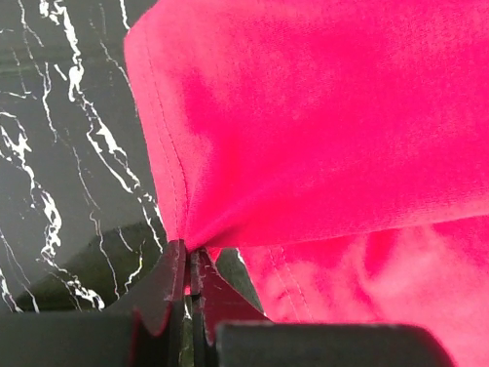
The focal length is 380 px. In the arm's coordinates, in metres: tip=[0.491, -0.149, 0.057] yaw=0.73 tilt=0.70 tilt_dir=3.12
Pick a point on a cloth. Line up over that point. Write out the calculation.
Cloth: at (322, 103)
Where the gripper would land: (239, 212)
Offset right in the image ≈ 0.035 m
Offset up in the image ≈ 0.056 m
Image right, in the arm's axes = (cos(yaw), sin(yaw)) = (cos(0.73), sin(0.73)) = (0.745, 0.667)
Image up, in the arm's axes = (-sin(yaw), cos(yaw)) = (-0.667, 0.745)
Move = offset right × image right + offset up × image up = 0.035 × (0.745, 0.667) + 0.056 × (-0.667, 0.745) = (-0.011, 0.065) m
Goal = tip + move = (0.491, -0.149) + (-0.011, 0.065) = (0.480, -0.084) m
Length of the move = √((-0.011)² + 0.065²) = 0.066 m
Lined up to begin with (within 0.02 m)? 0.066 ≥ 0.02, so no
